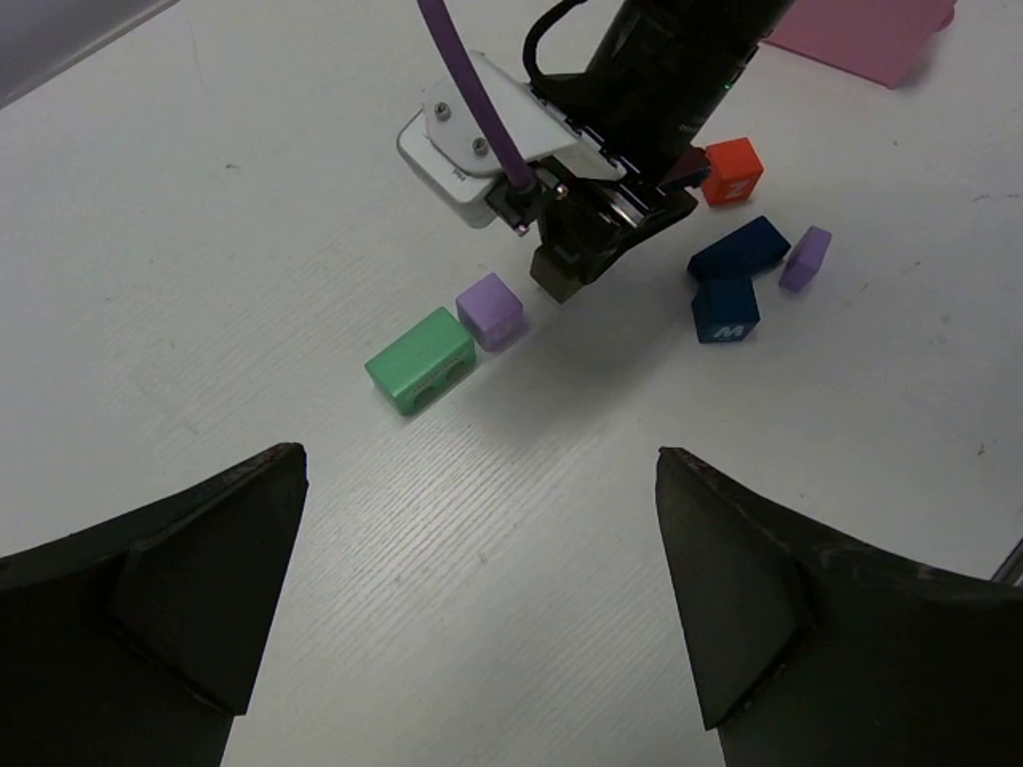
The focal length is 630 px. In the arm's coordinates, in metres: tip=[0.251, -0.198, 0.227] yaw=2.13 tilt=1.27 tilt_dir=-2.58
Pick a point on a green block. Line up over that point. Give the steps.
Green block: pixel (413, 371)
Where the gripper would land: (488, 566)
Offset right in the picture ≈ -0.044 m
Offset up in the picture ≈ 0.104 m
Picture right, in the arm's axes = (cos(yaw), sin(yaw)) = (cos(2.13), sin(2.13)) = (-0.531, 0.848)
Picture up, in the arm's axes = (-sin(yaw), cos(yaw)) = (-0.848, -0.531)
Move = offset right × picture right + offset up × picture up = -0.044 × (-0.531, 0.848) + 0.104 × (-0.848, -0.531) = (-0.065, -0.093) m
Target = tip + move = (0.251, -0.198) + (-0.065, -0.093) = (0.186, -0.291) m
Length of the move = √((-0.065)² + (-0.093)²) = 0.113 m
Lined up already (within 0.02 m)? 0.113 ≥ 0.02, so no
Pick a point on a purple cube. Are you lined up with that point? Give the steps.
Purple cube: pixel (491, 315)
Where the gripper would land: (488, 566)
Offset right in the picture ≈ 0.000 m
Offset up in the picture ≈ 0.139 m
Picture right, in the arm's axes = (cos(yaw), sin(yaw)) = (cos(2.13), sin(2.13)) = (-0.531, 0.848)
Picture up, in the arm's axes = (-sin(yaw), cos(yaw)) = (-0.848, -0.531)
Move = offset right × picture right + offset up × picture up = 0.000 × (-0.531, 0.848) + 0.139 × (-0.848, -0.531) = (-0.118, -0.074) m
Target = tip + move = (0.251, -0.198) + (-0.118, -0.074) = (0.133, -0.272) m
Length of the move = √((-0.118)² + (-0.074)²) = 0.139 m
Lined up (within 0.02 m)? 0.139 ≥ 0.02, so no
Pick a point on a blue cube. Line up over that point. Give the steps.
Blue cube: pixel (726, 312)
Where the gripper would land: (488, 566)
Offset right in the picture ≈ 0.140 m
Offset up in the picture ≈ 0.142 m
Picture right, in the arm's axes = (cos(yaw), sin(yaw)) = (cos(2.13), sin(2.13)) = (-0.531, 0.848)
Picture up, in the arm's axes = (-sin(yaw), cos(yaw)) = (-0.848, -0.531)
Move = offset right × picture right + offset up × picture up = 0.140 × (-0.531, 0.848) + 0.142 × (-0.848, -0.531) = (-0.195, 0.043) m
Target = tip + move = (0.251, -0.198) + (-0.195, 0.043) = (0.056, -0.155) m
Length of the move = √((-0.195)² + 0.043²) = 0.200 m
Lined up already (within 0.02 m)? 0.200 ≥ 0.02, so no
